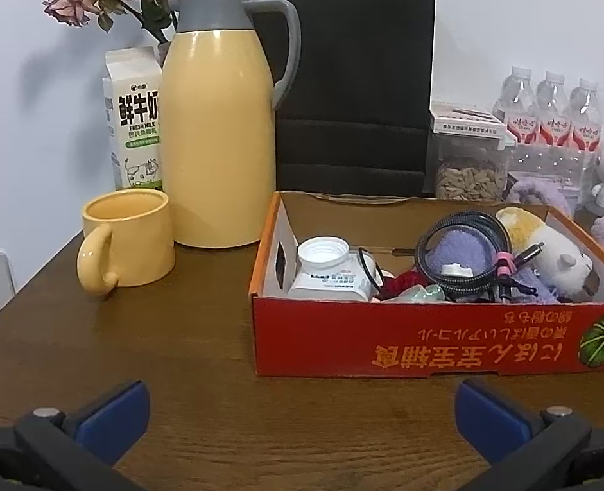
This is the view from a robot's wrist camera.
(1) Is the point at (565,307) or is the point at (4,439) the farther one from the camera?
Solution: the point at (565,307)
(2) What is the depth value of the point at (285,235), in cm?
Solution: 48.9 cm
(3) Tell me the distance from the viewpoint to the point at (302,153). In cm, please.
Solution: 65.3 cm
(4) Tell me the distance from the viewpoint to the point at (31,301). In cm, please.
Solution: 43.4 cm
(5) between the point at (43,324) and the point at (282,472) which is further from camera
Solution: the point at (43,324)
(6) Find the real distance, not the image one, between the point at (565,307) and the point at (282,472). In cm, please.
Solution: 22.8 cm
